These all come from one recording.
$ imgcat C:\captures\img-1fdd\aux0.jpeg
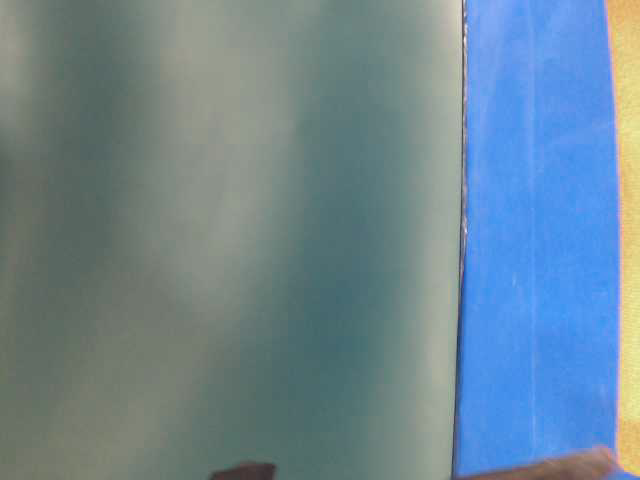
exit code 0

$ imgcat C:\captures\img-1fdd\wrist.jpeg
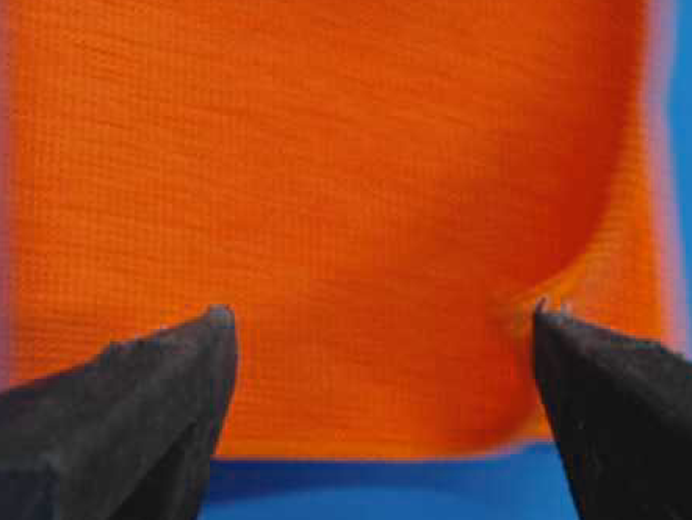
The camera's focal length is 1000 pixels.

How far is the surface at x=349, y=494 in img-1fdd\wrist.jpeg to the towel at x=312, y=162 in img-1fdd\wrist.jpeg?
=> 2.8 in.
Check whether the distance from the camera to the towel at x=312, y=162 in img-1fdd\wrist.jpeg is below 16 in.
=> Yes.
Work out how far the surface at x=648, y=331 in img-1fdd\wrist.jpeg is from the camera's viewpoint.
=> 8.5 in.
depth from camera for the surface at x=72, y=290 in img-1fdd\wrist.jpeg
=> 8.0 in.
